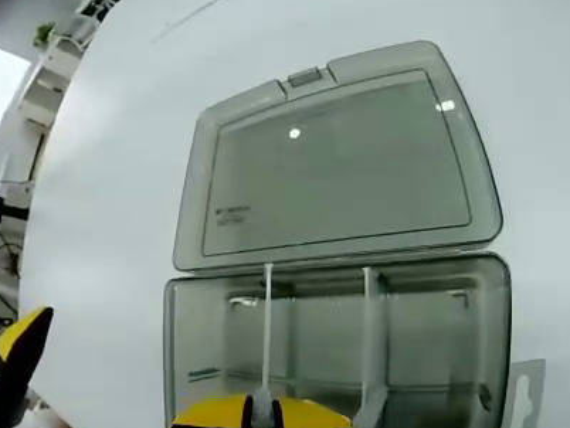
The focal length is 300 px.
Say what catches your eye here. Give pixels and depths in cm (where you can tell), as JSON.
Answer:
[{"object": "open plastic box", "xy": [478, 342], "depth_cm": 11.2}, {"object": "clear divider", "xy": [265, 328]}, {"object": "white table", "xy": [119, 172], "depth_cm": 30.4}, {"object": "lid", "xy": [333, 159], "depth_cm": 14.9}]

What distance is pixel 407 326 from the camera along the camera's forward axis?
5.14 inches

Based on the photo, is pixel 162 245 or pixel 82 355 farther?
pixel 82 355

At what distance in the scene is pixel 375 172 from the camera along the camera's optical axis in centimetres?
13.6

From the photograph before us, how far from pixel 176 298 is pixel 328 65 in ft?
0.522

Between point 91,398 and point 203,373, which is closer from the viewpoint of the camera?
point 203,373

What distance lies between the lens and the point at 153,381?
198 millimetres

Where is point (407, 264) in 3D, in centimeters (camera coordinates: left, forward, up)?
(-4.6, 10.4, -1.7)

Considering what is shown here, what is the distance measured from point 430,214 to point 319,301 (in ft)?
0.248

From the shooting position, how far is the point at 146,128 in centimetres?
29.9

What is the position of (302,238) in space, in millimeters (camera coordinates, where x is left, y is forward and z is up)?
(-8, 140, -11)

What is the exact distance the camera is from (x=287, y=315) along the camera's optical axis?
163mm

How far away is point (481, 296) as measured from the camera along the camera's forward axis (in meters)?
0.118

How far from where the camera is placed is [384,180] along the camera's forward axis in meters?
0.132

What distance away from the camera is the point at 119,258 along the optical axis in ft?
0.853

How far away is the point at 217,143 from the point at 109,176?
20.4cm

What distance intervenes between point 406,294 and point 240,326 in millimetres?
101

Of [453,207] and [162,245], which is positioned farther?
[162,245]
